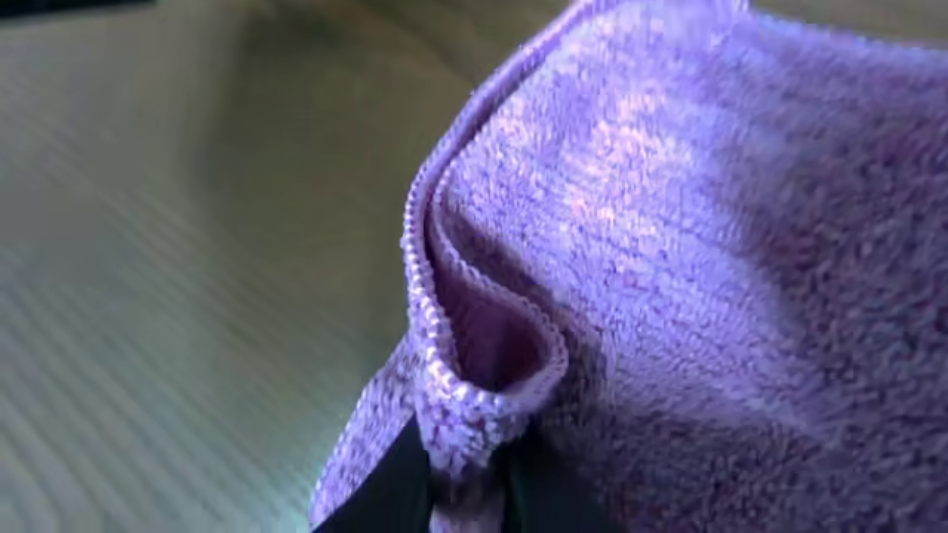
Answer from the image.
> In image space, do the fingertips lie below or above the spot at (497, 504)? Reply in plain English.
In the shot, the fingertips are above the spot at (497, 504).
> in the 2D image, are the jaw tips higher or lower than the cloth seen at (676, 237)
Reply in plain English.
The jaw tips are lower in the 2D image.
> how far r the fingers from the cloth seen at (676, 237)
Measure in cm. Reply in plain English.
About 7cm from the cloth seen at (676, 237).
